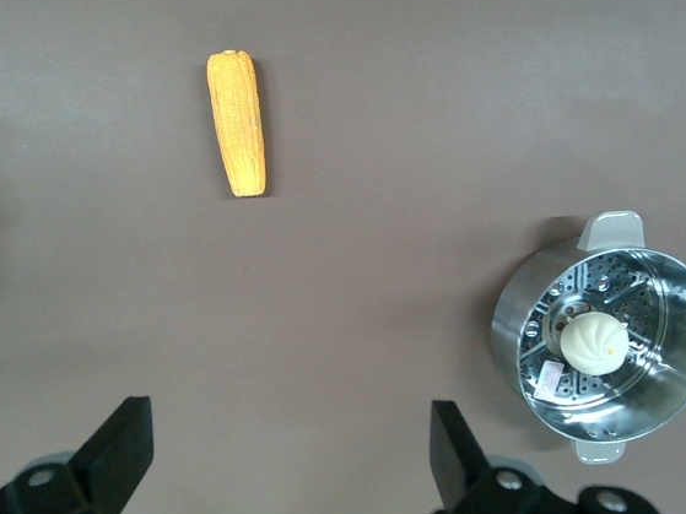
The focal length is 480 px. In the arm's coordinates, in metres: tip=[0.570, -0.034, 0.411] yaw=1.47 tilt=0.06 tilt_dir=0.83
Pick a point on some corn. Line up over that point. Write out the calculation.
Corn: at (230, 68)
Going straight down, the gripper lands at: (297, 236)
Error right in the image ~ -0.065 m
Error up in the image ~ 0.185 m
Image right, in the arm's axes = (cos(yaw), sin(yaw)) = (cos(1.47), sin(1.47)) = (0.101, 0.995)
Image up, in the arm's axes = (-sin(yaw), cos(yaw)) = (-0.995, 0.101)
Move = error right * image right + error up * image up = -0.065 * (0.101, 0.995) + 0.185 * (-0.995, 0.101) = (-0.191, -0.046) m
New position = tip + move = (0.570, -0.034) + (-0.191, -0.046) = (0.379, -0.080) m
Distance to move = sqrt((-0.191)**2 + (-0.046)**2) = 0.196 m
Lined up before the move (within 0.02 m)? 0.196 >= 0.02, so no
